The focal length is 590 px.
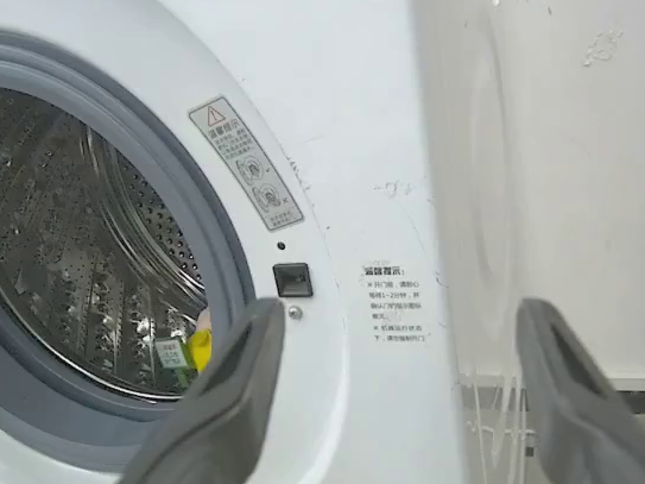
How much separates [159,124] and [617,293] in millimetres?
687

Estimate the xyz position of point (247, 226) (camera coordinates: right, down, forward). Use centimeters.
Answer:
(-4.4, -0.9, 35.9)

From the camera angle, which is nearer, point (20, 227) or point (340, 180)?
point (340, 180)

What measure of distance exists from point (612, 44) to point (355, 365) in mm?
582

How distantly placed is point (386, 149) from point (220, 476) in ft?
0.750

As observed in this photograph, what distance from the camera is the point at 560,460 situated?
8.4 cm

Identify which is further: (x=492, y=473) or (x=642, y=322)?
(x=642, y=322)

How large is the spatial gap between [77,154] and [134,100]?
272 mm

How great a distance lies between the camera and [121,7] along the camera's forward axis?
337 mm

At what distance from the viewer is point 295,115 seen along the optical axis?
0.301 m

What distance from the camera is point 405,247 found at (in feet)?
0.999

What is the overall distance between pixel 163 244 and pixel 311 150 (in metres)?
0.391

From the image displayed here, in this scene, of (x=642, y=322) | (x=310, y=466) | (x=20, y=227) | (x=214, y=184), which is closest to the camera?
(x=214, y=184)

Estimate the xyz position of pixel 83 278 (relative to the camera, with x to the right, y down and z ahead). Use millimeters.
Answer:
(-245, 39, 629)

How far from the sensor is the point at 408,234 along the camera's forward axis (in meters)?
0.301

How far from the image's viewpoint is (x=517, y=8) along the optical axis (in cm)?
72.5

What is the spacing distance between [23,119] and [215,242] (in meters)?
0.287

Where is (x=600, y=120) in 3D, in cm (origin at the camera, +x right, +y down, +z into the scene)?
(35.7, -15.7, 73.0)

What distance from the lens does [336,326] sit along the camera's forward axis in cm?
35.6

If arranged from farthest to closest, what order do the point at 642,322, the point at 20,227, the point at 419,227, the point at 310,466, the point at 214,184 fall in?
the point at 642,322 → the point at 20,227 → the point at 310,466 → the point at 214,184 → the point at 419,227

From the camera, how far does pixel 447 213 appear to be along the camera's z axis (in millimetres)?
304

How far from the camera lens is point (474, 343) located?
376mm

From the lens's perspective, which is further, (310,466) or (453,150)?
(310,466)
